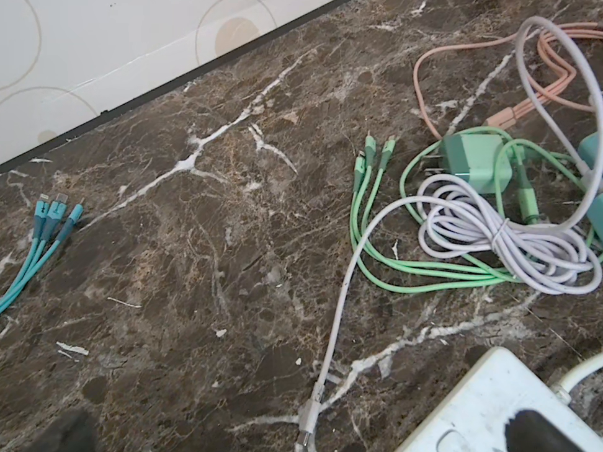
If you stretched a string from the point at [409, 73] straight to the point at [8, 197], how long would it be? 38 cm.
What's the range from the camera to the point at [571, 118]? 36 cm.
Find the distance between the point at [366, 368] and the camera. 27 cm.
